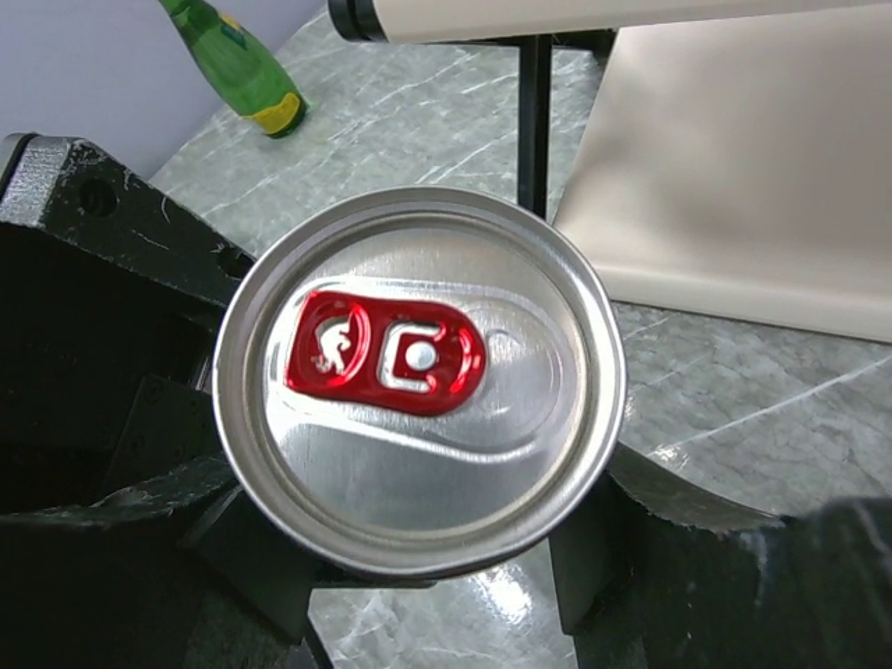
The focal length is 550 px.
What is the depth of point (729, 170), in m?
0.339
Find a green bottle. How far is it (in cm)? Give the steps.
Pixel: (237, 63)
Endpoints: (209, 81), (253, 38)
Size in pixels = √((253 − 209)² + (81 − 38)²) = 62 px
Actual size ≈ 6.0 cm
Depth = focal length × actual size ÷ size in pixels = 550 × 6.0 ÷ 62 = 53.2 cm
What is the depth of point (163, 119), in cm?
69.5
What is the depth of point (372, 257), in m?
0.087
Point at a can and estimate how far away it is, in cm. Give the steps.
Pixel: (420, 363)
Endpoints: (213, 382), (625, 382)
Size in pixels = 625 − 213 = 412 px
Actual size ≈ 5.7 cm
Depth = focal length × actual size ÷ size in pixels = 550 × 5.7 ÷ 412 = 7.6 cm
